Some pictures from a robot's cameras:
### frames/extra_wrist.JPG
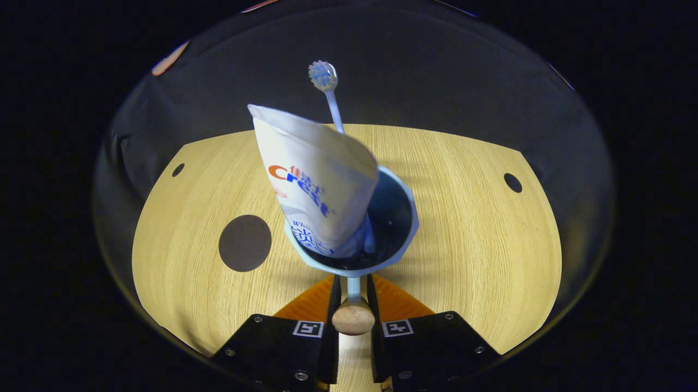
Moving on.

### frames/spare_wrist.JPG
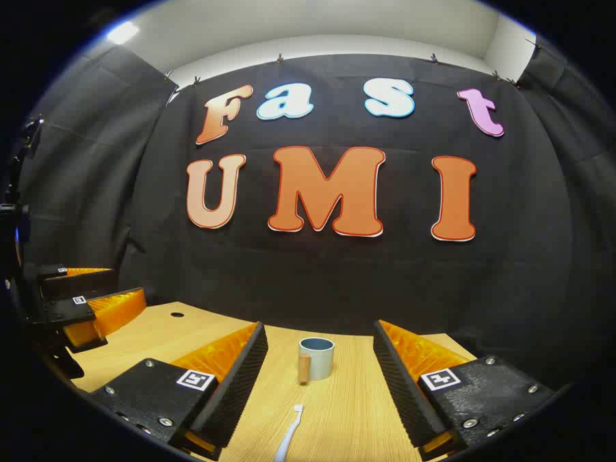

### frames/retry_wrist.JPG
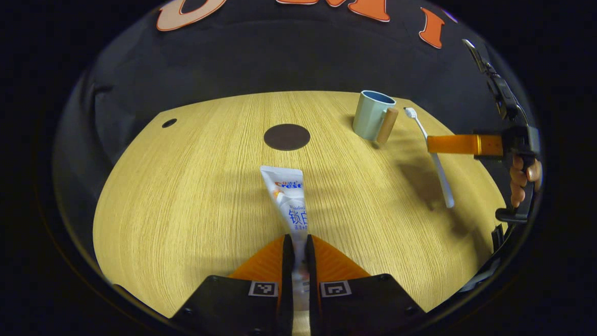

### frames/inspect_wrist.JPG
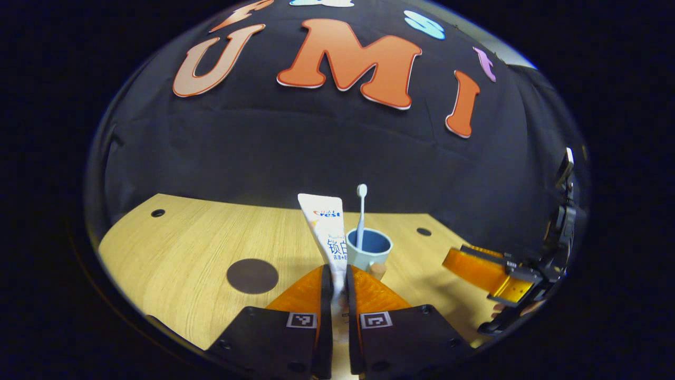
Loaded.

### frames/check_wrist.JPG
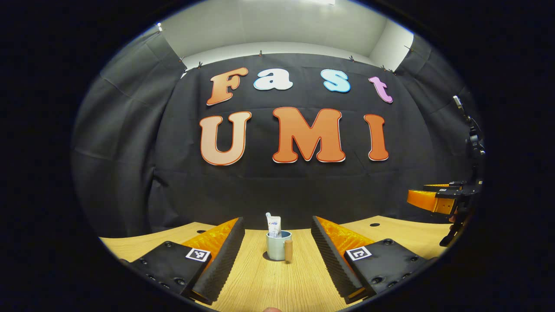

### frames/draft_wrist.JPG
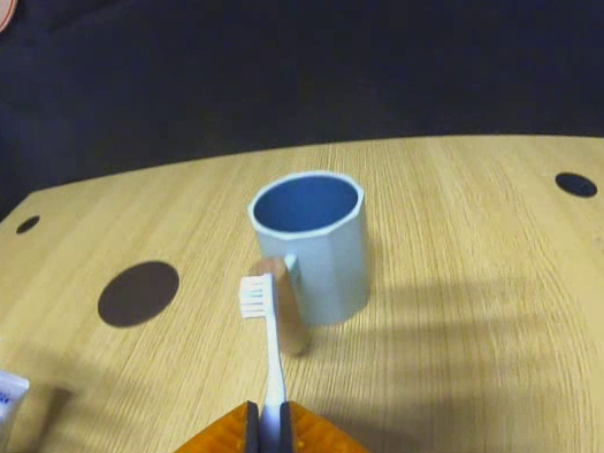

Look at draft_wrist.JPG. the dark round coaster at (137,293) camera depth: 0.34 meters
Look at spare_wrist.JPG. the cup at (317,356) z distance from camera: 0.37 meters
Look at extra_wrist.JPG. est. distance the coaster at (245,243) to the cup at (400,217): 0.19 meters
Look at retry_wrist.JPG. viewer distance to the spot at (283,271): 0.08 meters
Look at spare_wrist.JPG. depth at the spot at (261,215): 0.70 meters
